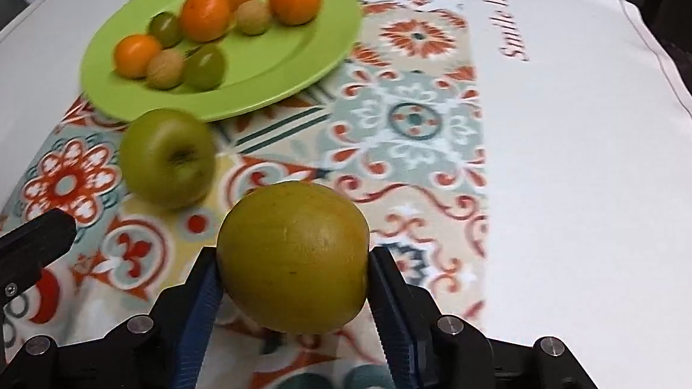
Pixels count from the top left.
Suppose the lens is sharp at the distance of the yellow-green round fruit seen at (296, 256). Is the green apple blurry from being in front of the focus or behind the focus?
Behind the focus
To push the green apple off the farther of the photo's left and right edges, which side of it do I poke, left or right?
Left
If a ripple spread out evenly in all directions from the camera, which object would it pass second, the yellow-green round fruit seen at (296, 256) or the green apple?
The green apple
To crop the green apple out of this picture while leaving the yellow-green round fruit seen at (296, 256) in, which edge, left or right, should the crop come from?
Left
